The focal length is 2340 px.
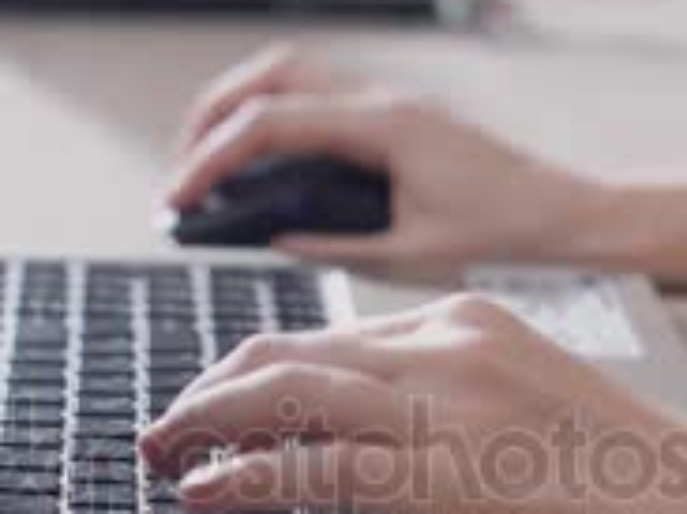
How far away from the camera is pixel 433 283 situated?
3.05ft

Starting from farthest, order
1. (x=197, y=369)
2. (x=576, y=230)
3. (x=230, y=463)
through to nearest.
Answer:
(x=576, y=230) > (x=197, y=369) > (x=230, y=463)

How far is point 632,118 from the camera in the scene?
3.88 feet

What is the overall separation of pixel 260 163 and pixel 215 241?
4 centimetres

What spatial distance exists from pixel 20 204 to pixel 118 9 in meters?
0.35

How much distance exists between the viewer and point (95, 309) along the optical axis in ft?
2.75

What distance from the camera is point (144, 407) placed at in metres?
0.75

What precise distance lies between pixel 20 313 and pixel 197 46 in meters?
0.47

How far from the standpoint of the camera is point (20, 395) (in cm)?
76

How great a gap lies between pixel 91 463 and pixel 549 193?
318mm

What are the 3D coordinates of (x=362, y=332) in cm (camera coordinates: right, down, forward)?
(1, 2, 68)

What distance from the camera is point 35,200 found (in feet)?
3.34

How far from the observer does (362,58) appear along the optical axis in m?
1.28

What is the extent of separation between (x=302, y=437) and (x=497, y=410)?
55 mm

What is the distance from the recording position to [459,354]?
66cm

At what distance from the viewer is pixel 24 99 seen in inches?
45.8

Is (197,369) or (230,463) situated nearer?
(230,463)

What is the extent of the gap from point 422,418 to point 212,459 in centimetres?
7

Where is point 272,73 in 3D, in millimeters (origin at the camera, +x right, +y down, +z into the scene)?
(-31, -79, 1004)

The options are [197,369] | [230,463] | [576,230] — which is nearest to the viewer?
[230,463]

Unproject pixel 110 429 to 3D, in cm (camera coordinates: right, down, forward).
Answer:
(-7, 5, 73)

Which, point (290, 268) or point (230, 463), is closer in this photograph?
point (230, 463)

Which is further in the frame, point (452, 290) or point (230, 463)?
point (452, 290)
